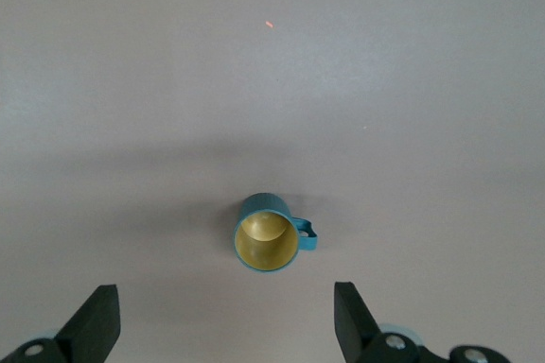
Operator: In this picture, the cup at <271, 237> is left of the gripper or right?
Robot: right
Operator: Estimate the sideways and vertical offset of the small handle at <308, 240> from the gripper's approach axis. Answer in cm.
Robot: 8.5 centimetres to the right, 7.9 centimetres down
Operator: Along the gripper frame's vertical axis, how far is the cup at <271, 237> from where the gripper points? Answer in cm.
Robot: 10.2 centimetres down
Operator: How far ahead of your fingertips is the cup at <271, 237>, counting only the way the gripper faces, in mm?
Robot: 364 millimetres
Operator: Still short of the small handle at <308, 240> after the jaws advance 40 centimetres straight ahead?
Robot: no
